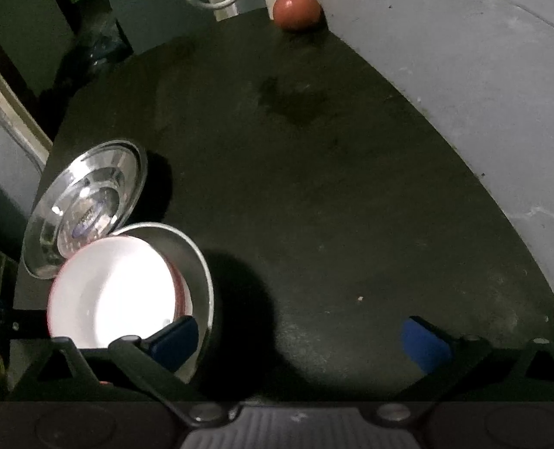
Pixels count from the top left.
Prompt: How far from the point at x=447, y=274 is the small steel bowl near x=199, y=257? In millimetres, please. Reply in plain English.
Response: The Euclidean distance from the small steel bowl near x=199, y=257 to the point at x=447, y=274 measures 157mm.

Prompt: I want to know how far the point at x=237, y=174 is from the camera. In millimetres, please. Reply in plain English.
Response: The point at x=237, y=174 appears at a camera distance of 283mm.

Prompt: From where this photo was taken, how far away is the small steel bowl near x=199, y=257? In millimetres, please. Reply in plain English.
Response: Measured from the camera, the small steel bowl near x=199, y=257 is 178mm away.

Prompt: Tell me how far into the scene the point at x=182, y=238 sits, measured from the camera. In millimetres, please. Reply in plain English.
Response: By my estimate, the point at x=182, y=238 is 187mm from the camera.

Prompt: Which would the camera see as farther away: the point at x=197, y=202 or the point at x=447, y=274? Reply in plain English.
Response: Looking at the point at x=197, y=202 and the point at x=447, y=274, the one further back is the point at x=197, y=202.

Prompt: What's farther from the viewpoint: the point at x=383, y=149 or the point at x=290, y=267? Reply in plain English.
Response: Between the point at x=383, y=149 and the point at x=290, y=267, the one lying at greater depth is the point at x=383, y=149.

